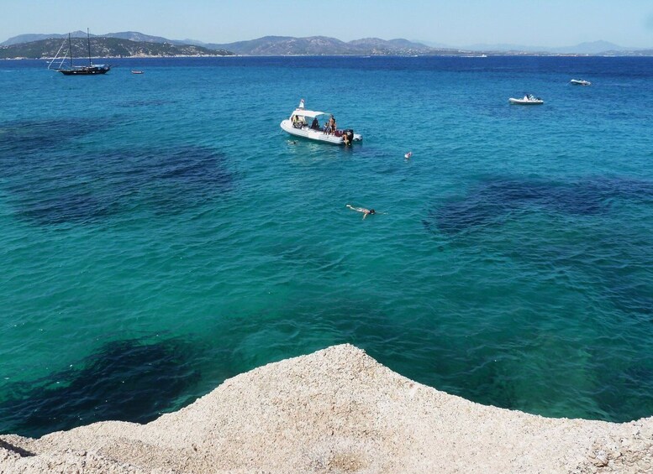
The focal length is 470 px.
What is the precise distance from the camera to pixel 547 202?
1483 inches

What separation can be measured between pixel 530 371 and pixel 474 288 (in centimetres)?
656

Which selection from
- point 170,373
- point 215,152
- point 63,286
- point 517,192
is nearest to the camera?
point 170,373

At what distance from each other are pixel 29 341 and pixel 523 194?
120 feet

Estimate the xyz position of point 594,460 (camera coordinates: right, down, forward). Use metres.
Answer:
(7.04, 5.89, 12.24)

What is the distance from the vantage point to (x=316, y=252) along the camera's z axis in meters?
30.0

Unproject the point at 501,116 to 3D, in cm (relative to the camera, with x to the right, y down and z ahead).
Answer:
(2829, -1959, 7550)

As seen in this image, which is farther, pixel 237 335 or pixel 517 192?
pixel 517 192

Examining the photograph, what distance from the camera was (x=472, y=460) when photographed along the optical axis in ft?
45.2

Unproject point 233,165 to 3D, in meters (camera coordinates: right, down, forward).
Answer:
(-9.62, -7.37, 48.12)

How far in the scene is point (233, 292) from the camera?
2561 centimetres

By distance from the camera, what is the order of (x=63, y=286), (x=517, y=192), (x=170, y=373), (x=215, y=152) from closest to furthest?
(x=170, y=373) → (x=63, y=286) → (x=517, y=192) → (x=215, y=152)

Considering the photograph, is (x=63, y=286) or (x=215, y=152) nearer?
(x=63, y=286)

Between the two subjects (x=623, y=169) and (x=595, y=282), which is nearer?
(x=595, y=282)

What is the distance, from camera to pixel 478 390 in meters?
19.2

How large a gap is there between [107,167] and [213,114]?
112 feet

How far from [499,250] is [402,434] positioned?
18.1m

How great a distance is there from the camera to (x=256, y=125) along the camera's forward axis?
68.6 m

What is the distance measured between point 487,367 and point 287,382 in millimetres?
9036

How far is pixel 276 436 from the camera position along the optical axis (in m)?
15.0

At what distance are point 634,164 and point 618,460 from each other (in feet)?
145

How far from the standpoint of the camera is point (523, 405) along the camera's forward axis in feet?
60.6

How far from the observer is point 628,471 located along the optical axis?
464 inches
